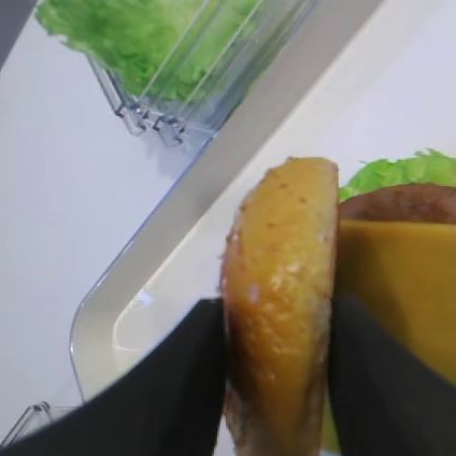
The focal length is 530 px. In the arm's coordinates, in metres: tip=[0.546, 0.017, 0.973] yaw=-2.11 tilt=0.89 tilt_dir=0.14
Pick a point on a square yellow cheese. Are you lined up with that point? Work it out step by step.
Square yellow cheese: at (453, 307)
Where the gripper would land if lowered straight down: (275, 355)
Error right in the picture ~ 0.021 m
Error up in the picture ~ 0.016 m
Picture right, in the arm's axes = (cos(yaw), sin(yaw)) = (cos(-2.11), sin(-2.11)) = (-0.513, -0.858)
Picture up, in the arm's axes = (-sin(yaw), cos(yaw)) = (0.858, -0.513)
Move = error right * picture right + error up * picture up = 0.021 * (-0.513, -0.858) + 0.016 * (0.858, -0.513) = (0.003, -0.026) m
Goal = tip + move = (0.546, 0.017) + (0.003, -0.026) = (0.549, -0.009) m
Distance to move = sqrt(0.003**2 + (-0.026)**2) = 0.026 m
Lined up (within 0.02 m)? 0.026 >= 0.02, so no
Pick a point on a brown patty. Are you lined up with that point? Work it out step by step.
Brown patty: at (415, 203)
Where the gripper would land if lowered straight down: (275, 355)
Error right in the picture ~ 0.012 m
Error up in the picture ~ 0.049 m
Picture right, in the arm's axes = (cos(yaw), sin(yaw)) = (cos(-2.11), sin(-2.11)) = (-0.513, -0.858)
Picture up, in the arm's axes = (-sin(yaw), cos(yaw)) = (0.858, -0.513)
Move = error right * picture right + error up * picture up = 0.012 * (-0.513, -0.858) + 0.049 * (0.858, -0.513) = (0.036, -0.035) m
Goal = tip + move = (0.546, 0.017) + (0.036, -0.035) = (0.582, -0.018) m
Distance to move = sqrt(0.036**2 + (-0.035)**2) = 0.050 m
Lined up (within 0.02 m)? 0.050 >= 0.02, so no
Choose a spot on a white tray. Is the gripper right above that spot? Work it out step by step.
White tray: at (110, 335)
Where the gripper would land if lowered straight down: (275, 355)
Error right in the picture ~ -0.226 m
Error up in the picture ~ 0.025 m
Picture right, in the arm's axes = (cos(yaw), sin(yaw)) = (cos(-2.11), sin(-2.11)) = (-0.513, -0.858)
Picture up, in the arm's axes = (-sin(yaw), cos(yaw)) = (0.858, -0.513)
Move = error right * picture right + error up * picture up = -0.226 * (-0.513, -0.858) + 0.025 * (0.858, -0.513) = (0.137, 0.181) m
Goal = tip + move = (0.546, 0.017) + (0.137, 0.181) = (0.683, 0.198) m
Distance to move = sqrt(0.137**2 + 0.181**2) = 0.227 m
Lined up (within 0.02 m)? 0.227 >= 0.02, so no
